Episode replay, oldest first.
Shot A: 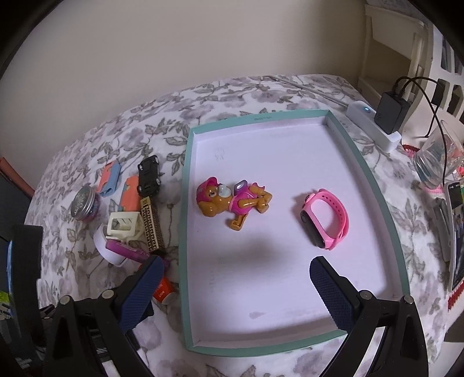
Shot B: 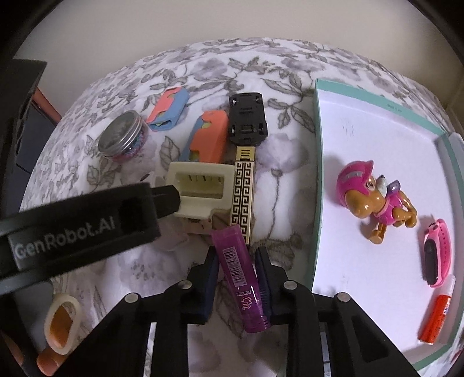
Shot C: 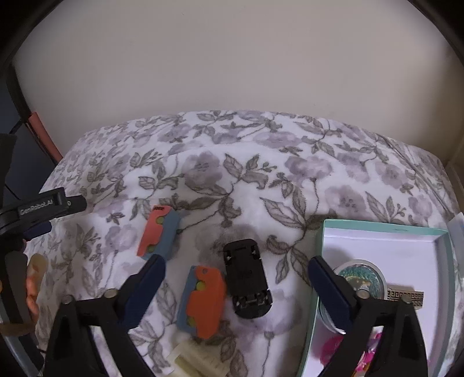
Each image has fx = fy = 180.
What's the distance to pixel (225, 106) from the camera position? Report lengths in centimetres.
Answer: 36.5 centimeters
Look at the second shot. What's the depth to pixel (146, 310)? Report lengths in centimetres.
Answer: 6.2 centimeters
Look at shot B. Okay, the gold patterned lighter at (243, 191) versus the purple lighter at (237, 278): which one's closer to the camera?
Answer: the purple lighter
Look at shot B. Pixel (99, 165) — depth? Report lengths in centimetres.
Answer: 20.5 centimeters
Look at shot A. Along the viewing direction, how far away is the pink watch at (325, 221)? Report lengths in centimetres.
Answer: 18.3 centimeters
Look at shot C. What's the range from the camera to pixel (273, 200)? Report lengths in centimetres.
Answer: 21.6 centimeters
